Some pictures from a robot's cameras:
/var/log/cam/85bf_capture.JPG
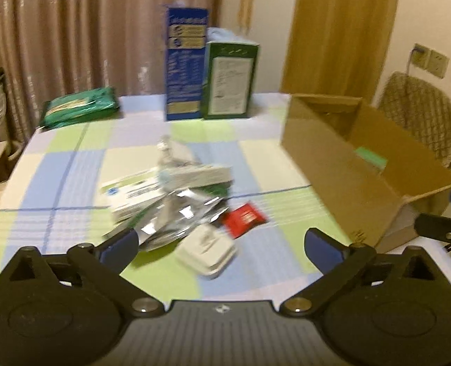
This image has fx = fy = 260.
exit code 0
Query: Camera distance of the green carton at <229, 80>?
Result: Roughly 0.587m from the viewpoint.
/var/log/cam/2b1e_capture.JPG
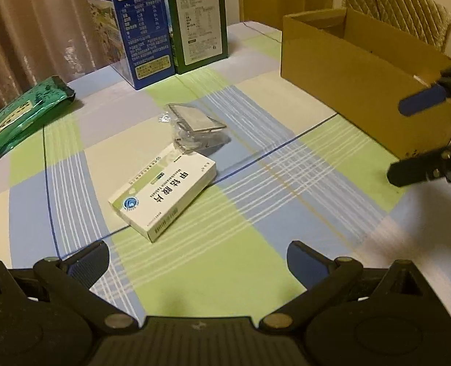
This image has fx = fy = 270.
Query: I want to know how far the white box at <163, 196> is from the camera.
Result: The camera is 0.296m from the white box at <163, 196>.
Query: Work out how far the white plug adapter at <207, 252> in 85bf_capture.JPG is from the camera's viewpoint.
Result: About 0.319m.
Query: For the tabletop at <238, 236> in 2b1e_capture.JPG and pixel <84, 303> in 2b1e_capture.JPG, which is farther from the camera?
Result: It's the tabletop at <238, 236> in 2b1e_capture.JPG.
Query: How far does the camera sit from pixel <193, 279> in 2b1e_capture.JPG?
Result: It's roughly 0.260m from the lens.
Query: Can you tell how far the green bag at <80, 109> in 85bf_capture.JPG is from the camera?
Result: Estimated at 0.548m.
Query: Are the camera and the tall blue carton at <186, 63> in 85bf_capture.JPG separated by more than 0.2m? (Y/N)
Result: Y
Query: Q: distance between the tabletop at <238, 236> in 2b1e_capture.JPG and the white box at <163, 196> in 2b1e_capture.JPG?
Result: Just about 0.093m.
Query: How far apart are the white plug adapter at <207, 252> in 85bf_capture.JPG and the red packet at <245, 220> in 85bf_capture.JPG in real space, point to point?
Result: Straight line: 0.089m.
